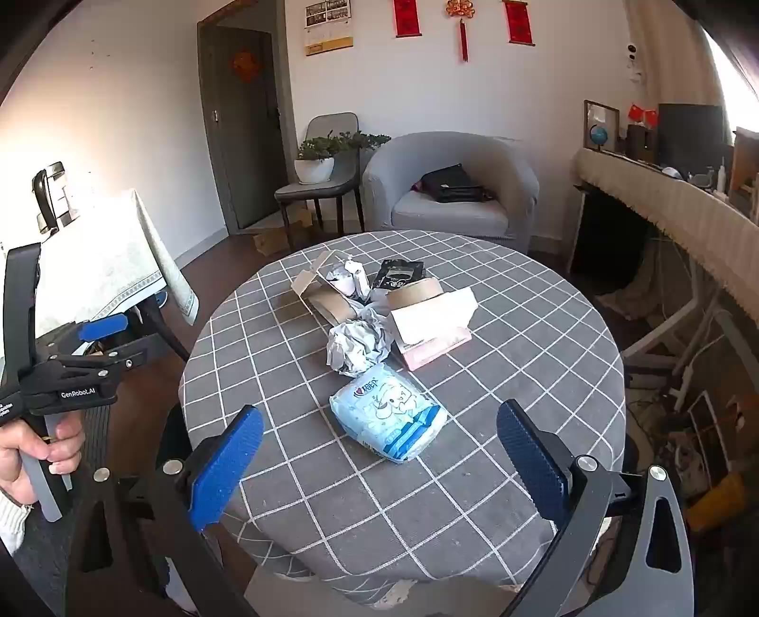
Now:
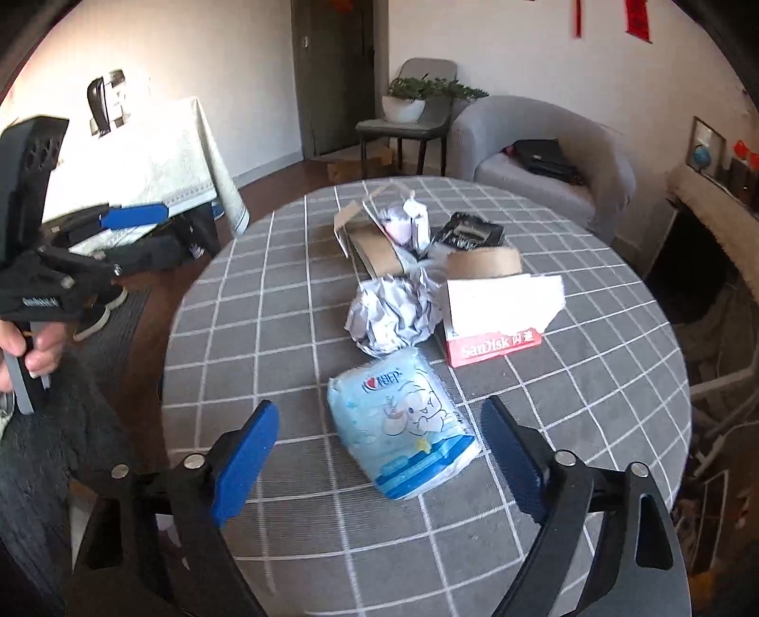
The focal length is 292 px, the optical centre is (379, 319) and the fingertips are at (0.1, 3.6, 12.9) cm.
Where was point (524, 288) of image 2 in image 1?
[446, 302]
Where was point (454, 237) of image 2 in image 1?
[387, 281]
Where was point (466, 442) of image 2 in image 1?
[435, 410]
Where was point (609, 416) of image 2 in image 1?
[540, 371]
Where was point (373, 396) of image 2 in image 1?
[363, 398]
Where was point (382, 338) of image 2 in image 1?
[356, 362]
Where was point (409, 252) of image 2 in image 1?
[356, 300]
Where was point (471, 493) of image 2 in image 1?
[452, 445]
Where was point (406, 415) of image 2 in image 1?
[389, 404]
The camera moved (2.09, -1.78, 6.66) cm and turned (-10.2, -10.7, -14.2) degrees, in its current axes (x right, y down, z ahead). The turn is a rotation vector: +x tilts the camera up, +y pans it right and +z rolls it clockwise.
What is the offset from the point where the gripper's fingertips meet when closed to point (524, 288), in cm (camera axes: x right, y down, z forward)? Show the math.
Same point in image 1: (446, 302)
Lens distortion: too large to triangulate
Depth: about 15.0 cm
Right of the camera: about 8.2 cm
Down from the camera: about -1.7 cm
Offset = (right, down, depth) - fingertips = (8.2, -1.7, 15.0) - (0.1, 3.6, 12.9) = (8.1, -5.3, 2.1) cm
Would the fingertips close on that exact spot? no
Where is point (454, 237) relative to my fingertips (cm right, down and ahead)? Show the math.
Same point in image 1: (387, 281)
Lens distortion: small
Without the rotation = (387, 281) rotated by (10.2, 10.7, 14.2) degrees = (460, 235)
Parallax in x = 460 - 454 = 6 px, too small to triangulate
Depth: about 23.2 cm
Right of the camera: about 6.3 cm
Down from the camera: about -6.9 cm
Offset = (right, down, depth) - fingertips = (6.3, -6.9, 23.2) - (0.1, 3.6, 12.9) = (6.2, -10.5, 10.3) cm
Would the fingertips close on that exact spot? no
